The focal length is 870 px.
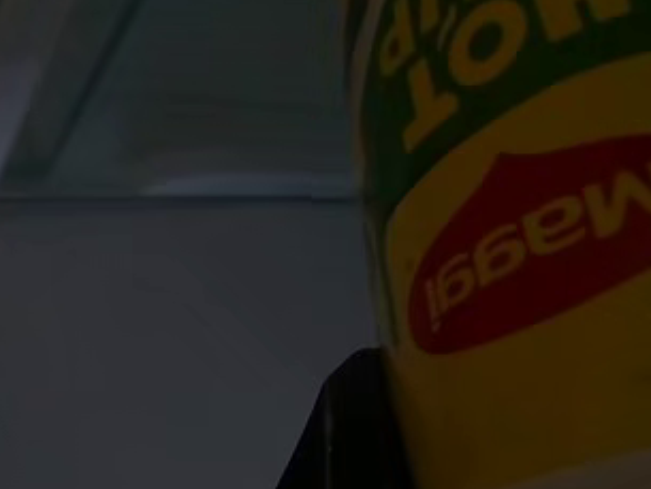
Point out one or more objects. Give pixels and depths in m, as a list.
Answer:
- cup (592,135): 0.070 m

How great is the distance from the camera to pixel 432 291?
0.08 metres

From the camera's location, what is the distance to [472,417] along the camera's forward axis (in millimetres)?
71

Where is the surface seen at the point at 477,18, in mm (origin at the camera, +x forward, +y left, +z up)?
(82, -14, 22)

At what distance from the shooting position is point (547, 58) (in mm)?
75

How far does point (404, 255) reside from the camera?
0.271 feet

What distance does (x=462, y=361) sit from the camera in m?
0.07

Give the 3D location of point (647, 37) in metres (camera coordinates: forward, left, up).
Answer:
(0.071, -0.027, 0.017)

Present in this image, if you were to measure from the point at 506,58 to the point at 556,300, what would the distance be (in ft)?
0.08

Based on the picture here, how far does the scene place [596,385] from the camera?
2.53 inches

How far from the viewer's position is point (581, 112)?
2.80 inches

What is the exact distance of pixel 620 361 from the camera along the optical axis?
0.209 feet

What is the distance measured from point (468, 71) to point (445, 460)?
35mm

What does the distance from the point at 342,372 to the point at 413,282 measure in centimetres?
1.2
